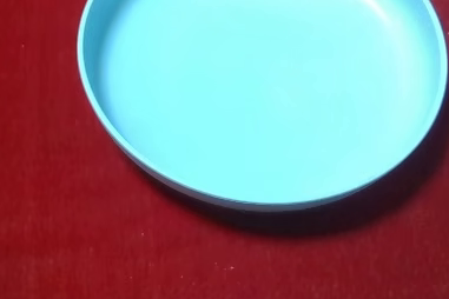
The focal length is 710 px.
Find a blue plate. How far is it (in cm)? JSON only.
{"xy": [262, 57], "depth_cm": 44.2}
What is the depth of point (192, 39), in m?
0.45
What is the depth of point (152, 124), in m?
0.41
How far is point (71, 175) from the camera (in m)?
0.41
